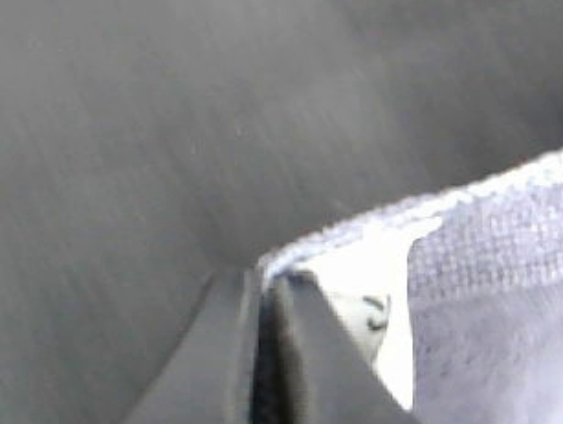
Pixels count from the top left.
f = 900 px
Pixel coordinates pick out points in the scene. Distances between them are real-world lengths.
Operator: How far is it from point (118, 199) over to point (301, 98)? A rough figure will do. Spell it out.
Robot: ten centimetres
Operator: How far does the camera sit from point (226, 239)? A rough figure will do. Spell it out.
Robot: thirty-nine centimetres
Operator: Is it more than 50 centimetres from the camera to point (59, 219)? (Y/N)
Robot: N
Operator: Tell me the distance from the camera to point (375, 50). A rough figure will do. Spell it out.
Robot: forty-three centimetres
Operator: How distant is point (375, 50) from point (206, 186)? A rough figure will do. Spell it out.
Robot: eleven centimetres
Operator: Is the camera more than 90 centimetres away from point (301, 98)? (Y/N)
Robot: N
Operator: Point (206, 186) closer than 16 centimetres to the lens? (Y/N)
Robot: N
